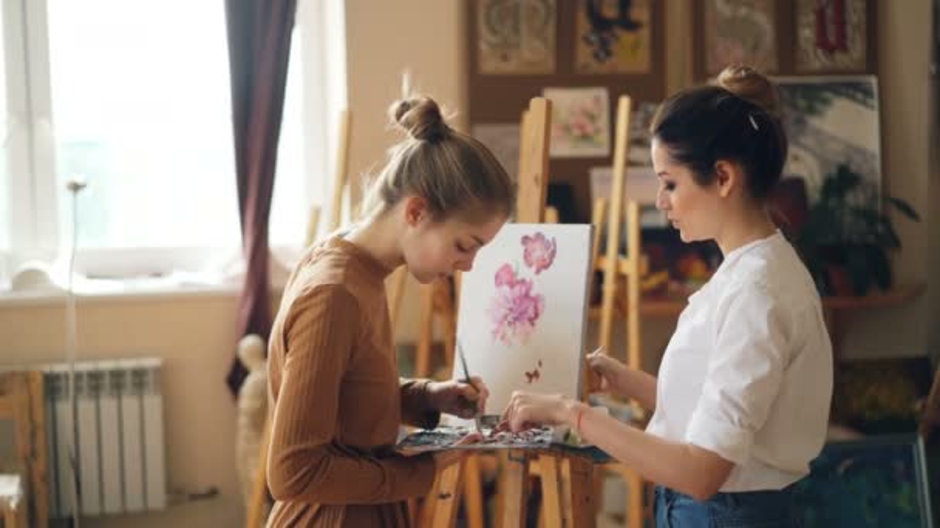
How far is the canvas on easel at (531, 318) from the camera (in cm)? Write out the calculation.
Edge pixels: (514, 222), (501, 414)
True size ≈ 39.3 cm
Apparent size = √((514 - 501)² + (414 - 222)²) = 192 px
Focal length ≈ 1160 px
Distance = focal length × true size / apparent size = 1160 × 39.3 / 192 = 237.4 cm
